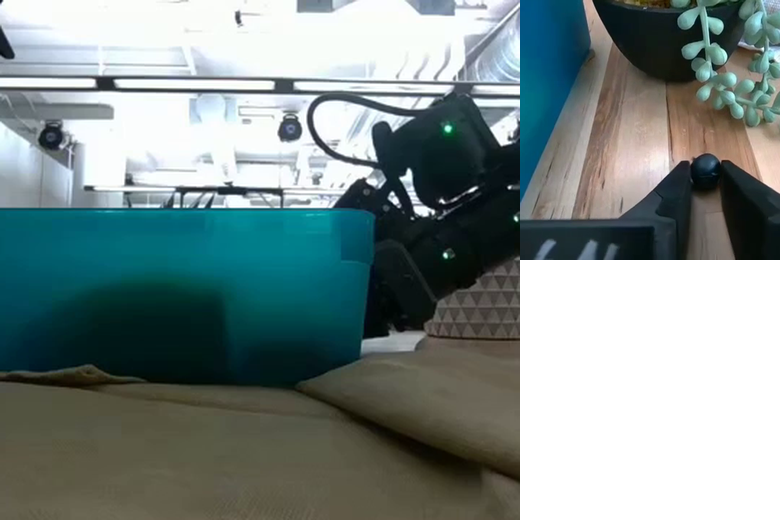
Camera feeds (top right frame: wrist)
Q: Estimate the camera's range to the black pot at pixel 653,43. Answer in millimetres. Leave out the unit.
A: 128
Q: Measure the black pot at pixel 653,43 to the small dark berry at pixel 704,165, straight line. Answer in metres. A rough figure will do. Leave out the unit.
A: 0.07
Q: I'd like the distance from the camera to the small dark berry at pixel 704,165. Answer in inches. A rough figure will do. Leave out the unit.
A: 4
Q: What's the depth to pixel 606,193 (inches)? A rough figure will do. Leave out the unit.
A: 4
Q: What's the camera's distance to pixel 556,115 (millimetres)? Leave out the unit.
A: 146
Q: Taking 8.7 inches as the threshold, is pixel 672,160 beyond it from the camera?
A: no
